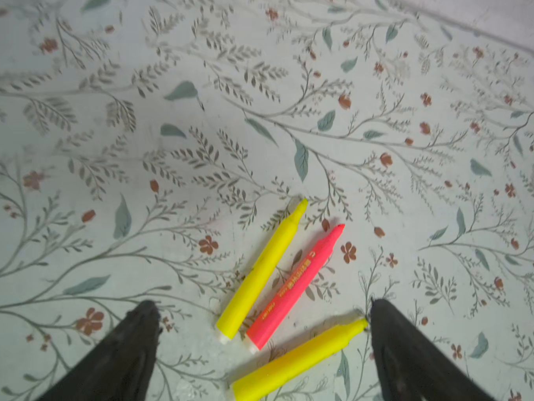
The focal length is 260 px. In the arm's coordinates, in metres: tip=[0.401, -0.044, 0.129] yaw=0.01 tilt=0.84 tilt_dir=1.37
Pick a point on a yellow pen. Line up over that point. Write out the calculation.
Yellow pen: at (246, 296)
Where the gripper would land: (228, 288)
Gap right in the picture ~ 0.012 m
Gap up in the picture ~ -0.005 m
Picture right, in the arm's axes = (cos(yaw), sin(yaw)) = (cos(0.01), sin(0.01)) = (1.000, 0.010)
Picture up, in the arm's axes = (-sin(yaw), cos(yaw)) = (-0.010, 1.000)
Move = gap right * picture right + gap up * picture up = 0.012 * (1.000, 0.010) + (-0.005) * (-0.010, 1.000) = (0.012, -0.005) m
Goal = tip + move = (0.401, -0.044) + (0.012, -0.005) = (0.413, -0.049) m
Distance to move = sqrt(0.012**2 + (-0.005)**2) = 0.013 m
Lined up already (within 0.02 m)? 0.013 < 0.02, so yes
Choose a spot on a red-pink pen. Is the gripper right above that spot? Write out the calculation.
Red-pink pen: at (285, 299)
Where the gripper would land: (228, 288)
Gap right in the picture ~ 0.043 m
Gap up in the picture ~ -0.008 m
Picture right, in the arm's axes = (cos(yaw), sin(yaw)) = (cos(0.01), sin(0.01)) = (1.000, 0.010)
Picture up, in the arm's axes = (-sin(yaw), cos(yaw)) = (-0.010, 1.000)
Move = gap right * picture right + gap up * picture up = 0.043 * (1.000, 0.010) + (-0.008) * (-0.010, 1.000) = (0.043, -0.008) m
Goal = tip + move = (0.401, -0.044) + (0.043, -0.008) = (0.444, -0.052) m
Distance to move = sqrt(0.043**2 + (-0.008)**2) = 0.044 m
Lined up (within 0.02 m)? 0.044 >= 0.02, so no
